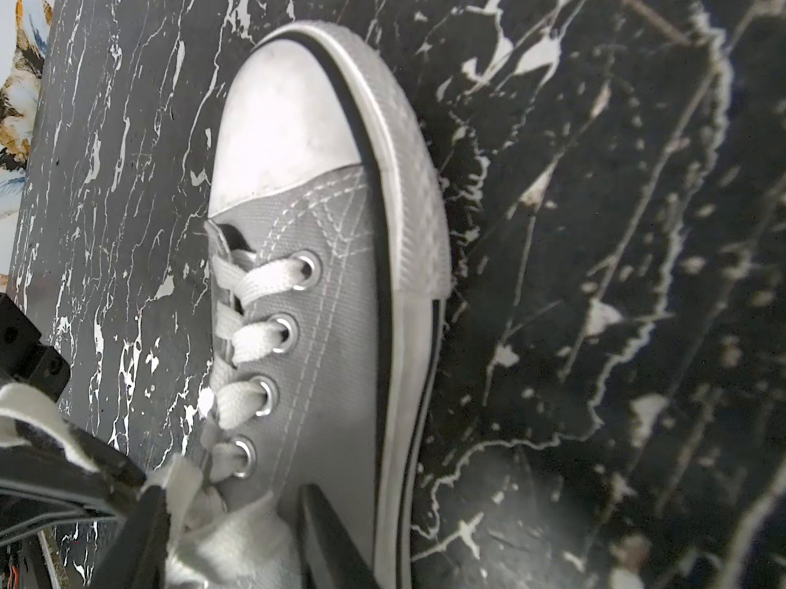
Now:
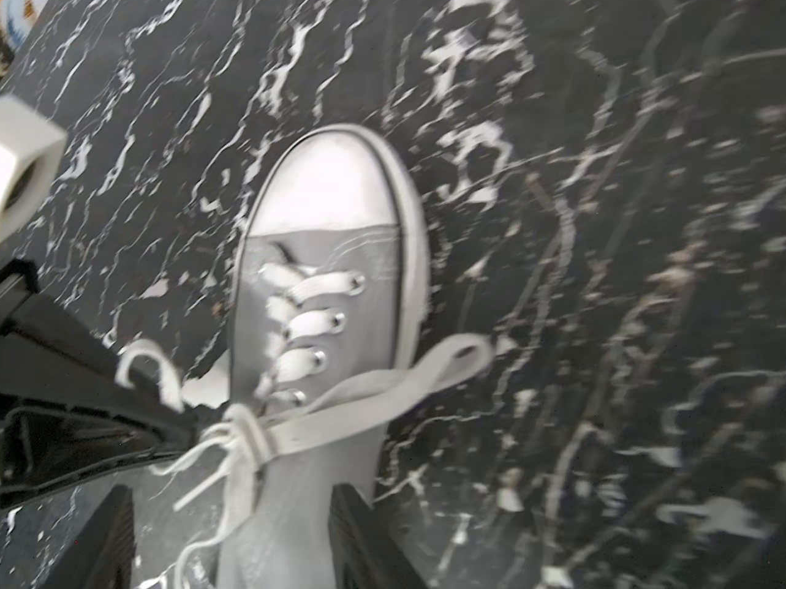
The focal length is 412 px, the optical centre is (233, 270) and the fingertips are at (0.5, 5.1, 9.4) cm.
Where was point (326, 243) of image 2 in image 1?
[268, 217]
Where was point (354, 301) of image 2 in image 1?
[307, 298]
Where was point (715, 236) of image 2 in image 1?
out of view
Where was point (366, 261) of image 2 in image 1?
[317, 232]
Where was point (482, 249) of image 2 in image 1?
[546, 152]
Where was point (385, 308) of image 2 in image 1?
[359, 298]
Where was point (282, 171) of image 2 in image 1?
[224, 121]
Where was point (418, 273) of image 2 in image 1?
[417, 226]
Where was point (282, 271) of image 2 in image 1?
[224, 266]
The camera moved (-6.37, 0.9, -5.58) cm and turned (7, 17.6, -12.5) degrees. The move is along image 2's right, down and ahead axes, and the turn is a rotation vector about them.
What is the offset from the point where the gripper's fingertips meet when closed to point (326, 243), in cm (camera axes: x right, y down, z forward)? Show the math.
Match in image 1: (268, 217)
Lens distortion: small
With the camera's turn undone = (268, 217) rotated by (-7, -17.6, 12.5) degrees = (146, 262)
Disparity in x = 146 - 326 = -180 px
Pixels from centre = 146 - 233 = -87 px
Depth = (focal length * move right - pixels from centre * move ahead) / disparity = (412 * (-6.37) - (-87) * (-5.58)) / (-180) = (-2624.44 - 485.46) / (-180) = -3109.9 / (-180) = 17.3 cm
Right of the camera = (x - centre x) * depth / focal length = (326 - 233) * 17.3 / 412 = 3.9 cm
Down from the camera = (y - centre y) * depth / focal length = (243 - 270) * 17.3 / 412 = -1.1 cm
Offset = (right, down, depth) - fingertips = (3.9, -1.1, 17.3) - (0.5, 5.1, 9.4) = (3.4, -6.2, 7.9) cm
Is that point where the fingertips would close? no
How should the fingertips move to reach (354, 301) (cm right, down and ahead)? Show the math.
Match in image 1: (307, 298)
Lens distortion: small
With the camera's turn undone = (307, 298) rotated by (-7, -17.6, 12.5) degrees = (167, 351)
Disparity in x = 167 - 354 = -187 px
Pixels from centre = 167 - 233 = -66 px
Depth = (focal length * move right - pixels from centre * move ahead) / disparity = (412 * (-6.37) - (-66) * (-5.58)) / (-187) = (-2624.44 - 368.28) / (-187) = -2992.72 / (-187) = 16.0 cm
Right of the camera = (x - centre x) * depth / focal length = (354 - 233) * 16.0 / 412 = 4.7 cm
Down from the camera = (y - centre y) * depth / focal length = (301 - 270) * 16.0 / 412 = 1.2 cm
Offset = (right, down, depth) - fingertips = (4.7, 1.2, 16.0) - (0.5, 5.1, 9.4) = (4.2, -3.9, 6.6) cm
Is that point where the fingertips would close? no
